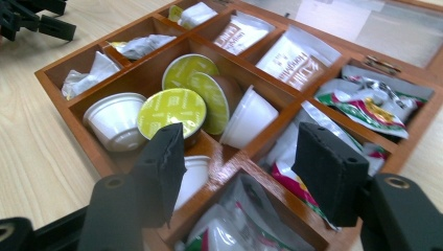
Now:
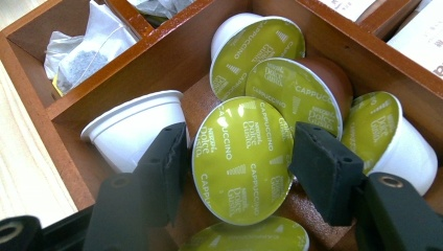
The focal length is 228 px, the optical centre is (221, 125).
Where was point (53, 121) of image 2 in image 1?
[70, 108]
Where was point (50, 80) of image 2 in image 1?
[65, 96]
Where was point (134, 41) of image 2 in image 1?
[119, 70]
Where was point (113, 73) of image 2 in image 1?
[106, 84]
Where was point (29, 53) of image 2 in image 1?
[54, 83]
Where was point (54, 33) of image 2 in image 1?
[71, 71]
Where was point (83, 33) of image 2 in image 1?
[88, 71]
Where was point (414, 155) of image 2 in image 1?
[259, 109]
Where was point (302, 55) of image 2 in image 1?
[217, 75]
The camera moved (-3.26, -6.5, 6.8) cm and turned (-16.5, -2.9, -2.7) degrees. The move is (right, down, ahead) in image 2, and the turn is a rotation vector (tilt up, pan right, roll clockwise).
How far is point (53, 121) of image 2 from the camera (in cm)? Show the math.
Match in image 1: (70, 108)
Lens distortion: small
Without the rotation = (70, 108) rotated by (16.5, 2.9, 2.7) degrees = (79, 33)
Shift in y = 33 - 121 = -88 px
Pixels from centre = 33 - 125 = -92 px
Depth = (focal length · move down - pixels from centre · move ahead) / shift = (228 · (-6.5) - (-92) · 6.8) / (-88) = (-1482 - (-625.6)) / (-88) = -856.4 / (-88) = 9.7 cm
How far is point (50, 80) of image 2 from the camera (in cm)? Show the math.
Match in image 1: (65, 96)
Lens distortion: small
Without the rotation = (65, 96) rotated by (16.5, 2.9, 2.7) degrees = (72, 19)
Shift in y = 19 - 80 = -61 px
Pixels from centre = 19 - 125 = -106 px
Depth = (focal length · move down - pixels from centre · move ahead) / shift = (228 · (-6.5) - (-106) · 6.8) / (-61) = (-1482 - (-720.8)) / (-61) = -761.2 / (-61) = 12.5 cm
